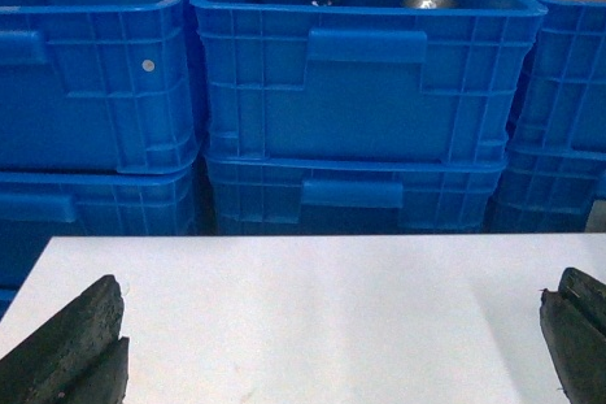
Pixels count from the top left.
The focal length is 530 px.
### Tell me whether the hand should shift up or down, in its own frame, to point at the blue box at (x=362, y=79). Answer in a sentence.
Shift down.

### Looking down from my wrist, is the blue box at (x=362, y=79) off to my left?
no

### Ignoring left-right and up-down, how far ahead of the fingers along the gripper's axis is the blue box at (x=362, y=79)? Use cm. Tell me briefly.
About 38.4 centimeters, forward only.

